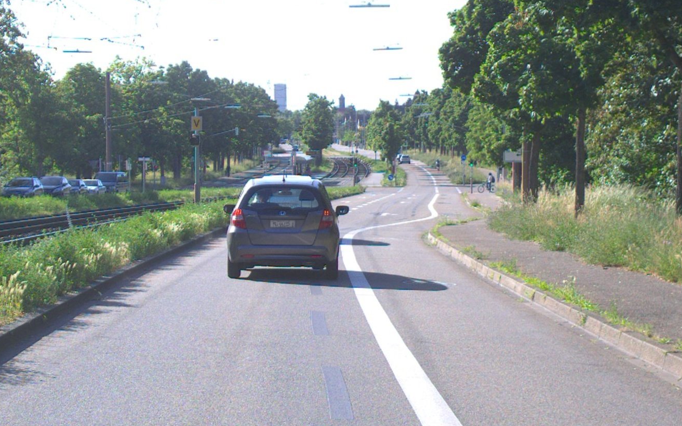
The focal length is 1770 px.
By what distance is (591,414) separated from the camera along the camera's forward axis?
459 inches

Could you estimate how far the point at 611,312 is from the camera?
18899 mm

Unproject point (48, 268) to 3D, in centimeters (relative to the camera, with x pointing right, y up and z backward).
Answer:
(-311, -59, -1875)

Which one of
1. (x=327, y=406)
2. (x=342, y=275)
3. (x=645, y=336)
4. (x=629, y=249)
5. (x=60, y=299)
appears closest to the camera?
(x=327, y=406)

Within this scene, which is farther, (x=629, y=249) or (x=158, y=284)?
(x=629, y=249)

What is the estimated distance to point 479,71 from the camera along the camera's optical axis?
171 feet

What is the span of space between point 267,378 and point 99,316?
18.9 ft

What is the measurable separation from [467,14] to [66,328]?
36.9 m

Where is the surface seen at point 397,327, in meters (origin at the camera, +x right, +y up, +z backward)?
(0.57, -1.16, -17.97)

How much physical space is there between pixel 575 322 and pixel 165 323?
178 inches

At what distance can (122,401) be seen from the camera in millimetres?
11920

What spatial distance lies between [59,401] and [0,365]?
2.27 m

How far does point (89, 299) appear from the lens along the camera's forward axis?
20.2 m

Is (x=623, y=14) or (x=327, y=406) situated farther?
(x=623, y=14)

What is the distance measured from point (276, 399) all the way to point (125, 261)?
13.7 m

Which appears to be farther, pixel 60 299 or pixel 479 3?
pixel 479 3

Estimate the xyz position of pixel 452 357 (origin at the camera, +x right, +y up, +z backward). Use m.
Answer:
(0.95, -1.22, -15.13)

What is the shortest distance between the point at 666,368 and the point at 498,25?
3646cm

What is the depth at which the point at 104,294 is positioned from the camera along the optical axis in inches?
850

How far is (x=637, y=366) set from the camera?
14961mm

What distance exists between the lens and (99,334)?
55.0ft

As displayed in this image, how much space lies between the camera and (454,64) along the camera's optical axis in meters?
52.5

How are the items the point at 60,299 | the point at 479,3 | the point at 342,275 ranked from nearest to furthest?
the point at 60,299
the point at 342,275
the point at 479,3
